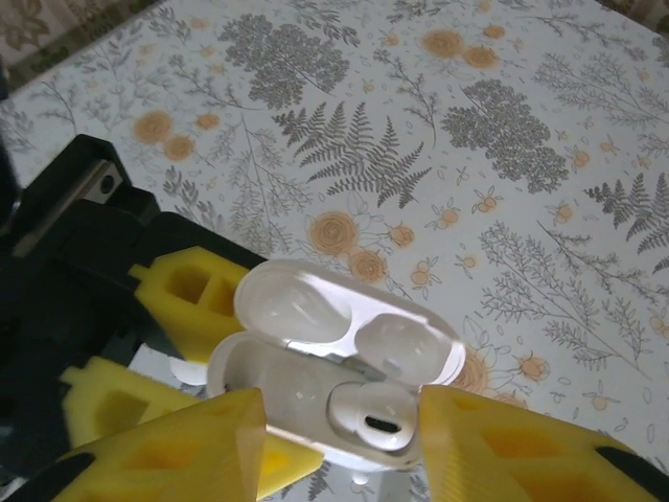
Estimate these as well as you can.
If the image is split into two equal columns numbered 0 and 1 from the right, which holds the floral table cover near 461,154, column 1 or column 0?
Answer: column 0
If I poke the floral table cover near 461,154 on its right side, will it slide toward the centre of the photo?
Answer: yes
